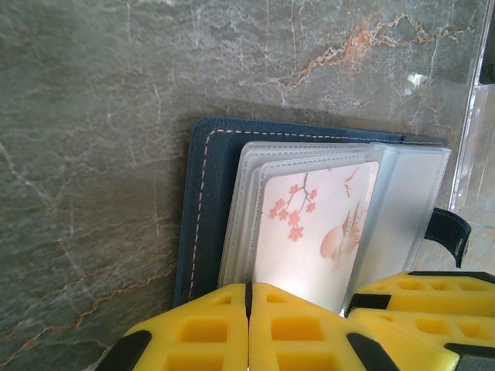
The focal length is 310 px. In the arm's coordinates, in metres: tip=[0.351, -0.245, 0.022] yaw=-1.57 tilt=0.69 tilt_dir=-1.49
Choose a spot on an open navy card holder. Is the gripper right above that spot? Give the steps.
Open navy card holder: pixel (203, 201)
Where the gripper would land: (227, 281)
Error right in the picture ≈ -0.008 m
Error up in the picture ≈ 0.034 m
Picture right, in the arm's axes = (cos(yaw), sin(yaw)) = (cos(-1.57), sin(-1.57)) = (0.001, -1.000)
Picture up, in the arm's axes = (-sin(yaw), cos(yaw)) = (1.000, 0.001)
Move = error right × picture right + error up × picture up = -0.008 × (0.001, -1.000) + 0.034 × (1.000, 0.001) = (0.034, 0.008) m
New position = tip + move = (0.351, -0.245) + (0.034, 0.008) = (0.385, -0.237) m
Distance to move = √(0.034² + 0.008²) = 0.035 m
Lined up (within 0.02 m)? 0.035 ≥ 0.02, so no
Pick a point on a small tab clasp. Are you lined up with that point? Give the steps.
Small tab clasp: pixel (448, 232)
Where the gripper would land: (227, 281)
Error right in the picture ≈ 0.138 m
Error up in the picture ≈ -0.026 m (measured in the arm's xy plane; from this camera angle, the point appears above the landing spot)
Picture right, in the arm's axes = (cos(yaw), sin(yaw)) = (cos(-1.57), sin(-1.57)) = (0.001, -1.000)
Picture up, in the arm's axes = (-sin(yaw), cos(yaw)) = (1.000, 0.001)
Move = error right × picture right + error up × picture up = 0.138 × (0.001, -1.000) + (-0.026) × (1.000, 0.001) = (-0.026, -0.138) m
New position = tip + move = (0.351, -0.245) + (-0.026, -0.138) = (0.325, -0.383) m
Distance to move = √((-0.026)² + (-0.138)²) = 0.140 m
Lined up (within 0.02 m)? 0.140 ≥ 0.02, so no
